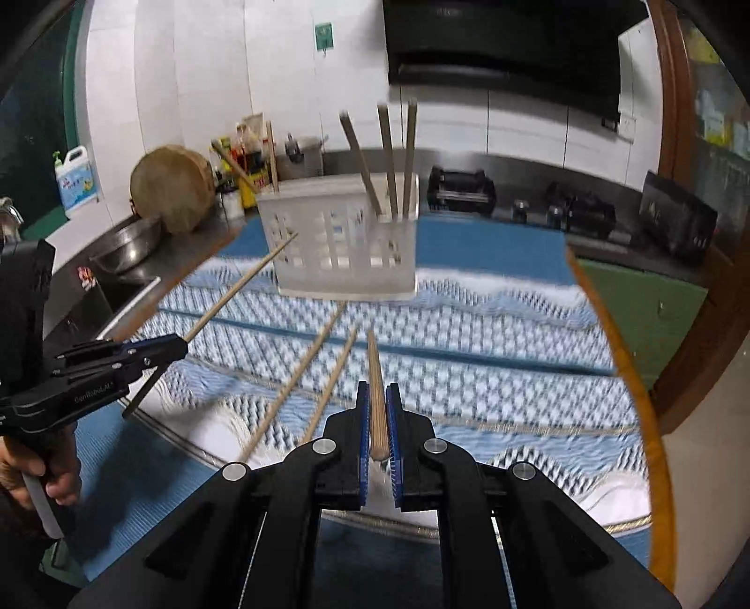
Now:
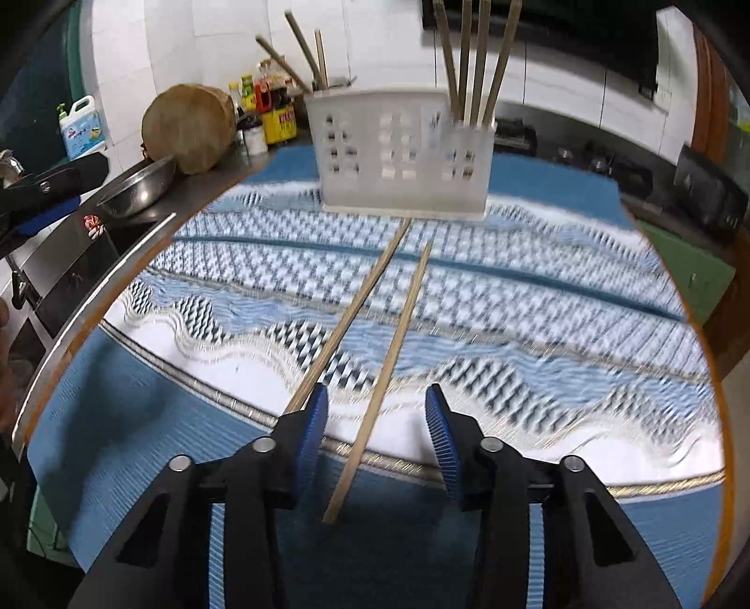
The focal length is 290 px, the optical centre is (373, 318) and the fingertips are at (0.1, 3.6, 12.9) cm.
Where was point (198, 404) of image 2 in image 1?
[179, 453]
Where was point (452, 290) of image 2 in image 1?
[367, 370]
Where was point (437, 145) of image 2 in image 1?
[363, 239]
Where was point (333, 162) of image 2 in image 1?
[282, 254]
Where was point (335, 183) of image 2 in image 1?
[286, 271]
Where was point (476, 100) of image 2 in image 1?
[394, 195]
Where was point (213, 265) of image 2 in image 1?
[190, 341]
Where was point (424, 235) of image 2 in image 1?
[355, 318]
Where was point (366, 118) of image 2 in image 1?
[304, 217]
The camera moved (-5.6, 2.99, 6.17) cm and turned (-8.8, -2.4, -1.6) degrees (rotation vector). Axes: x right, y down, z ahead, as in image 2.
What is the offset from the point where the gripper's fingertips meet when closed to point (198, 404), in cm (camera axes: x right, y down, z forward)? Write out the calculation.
Same point in image 1: (179, 453)
Lens distortion: too large to triangulate
Depth by eye ≈ 17.1 cm
Right of the camera ≈ -12.4 cm
Down from the camera ≈ 6.0 cm
From the fingertips = (right, down, depth) − fingertips = (-12.4, 6.0, 17.1) − (0.1, 3.6, 12.9) = (-12.5, 2.4, 4.2) cm
Between the fingers? no
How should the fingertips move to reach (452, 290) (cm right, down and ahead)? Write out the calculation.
Same point in image 1: (367, 370)
Lens distortion: small
With the camera's turn undone = (367, 370) rotated by (8.8, 2.4, 1.6) degrees = (378, 325)
Disparity in x = 378 − 452 = -74 px
Pixels from centre = 378 − 373 = 5 px
Depth = (focal length × move right − pixels from centre × move ahead) / disparity = (290 × (-5.6) − 5 × 6.17) / (-74) = (-1624 − 30.85) / (-74) = -1654.85 / (-74) = 22.4 cm
Right of the camera ≈ 6.2 cm
Down from the camera ≈ -2.3 cm
From the fingertips = (right, down, depth) − fingertips = (6.2, -2.3, 22.4) − (0.1, 3.6, 12.9) = (6.1, -5.9, 9.5) cm
Between the fingers? no
